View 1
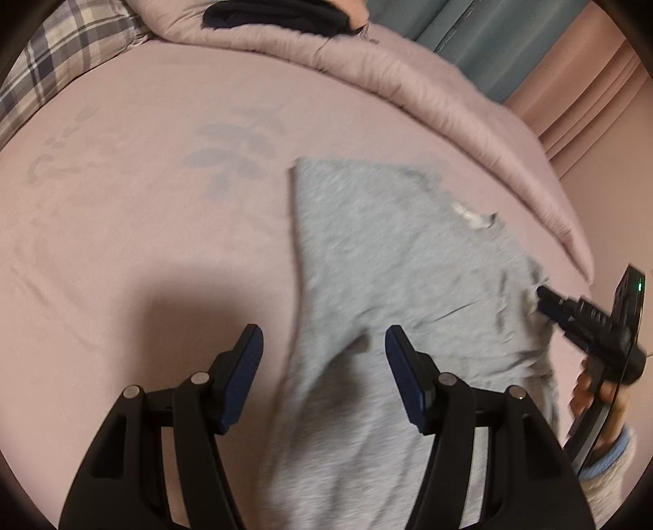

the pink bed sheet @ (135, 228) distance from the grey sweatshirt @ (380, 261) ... 18 cm
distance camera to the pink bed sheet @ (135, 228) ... 13 cm
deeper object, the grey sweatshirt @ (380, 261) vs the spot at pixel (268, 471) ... the grey sweatshirt @ (380, 261)
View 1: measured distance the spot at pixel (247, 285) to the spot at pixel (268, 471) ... 11 cm
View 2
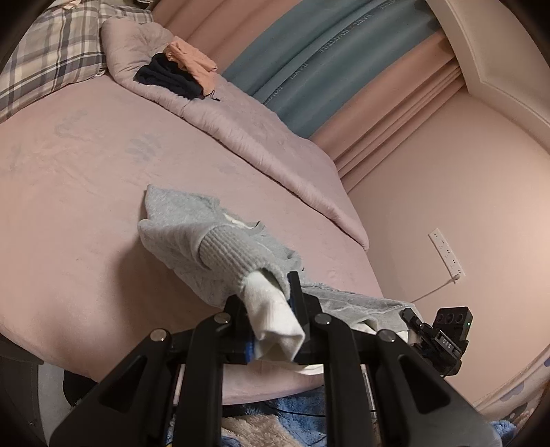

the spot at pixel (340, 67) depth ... 125 cm
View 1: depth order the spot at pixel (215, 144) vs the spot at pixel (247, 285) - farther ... the spot at pixel (215, 144)
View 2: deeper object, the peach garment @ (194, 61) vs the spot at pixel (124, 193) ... the peach garment @ (194, 61)
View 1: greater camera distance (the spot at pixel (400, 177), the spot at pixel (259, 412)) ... the spot at pixel (400, 177)
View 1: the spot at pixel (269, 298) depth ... 15 cm
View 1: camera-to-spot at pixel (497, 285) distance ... 24 cm
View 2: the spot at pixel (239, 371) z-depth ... 30 cm
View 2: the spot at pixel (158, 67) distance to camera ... 49 cm
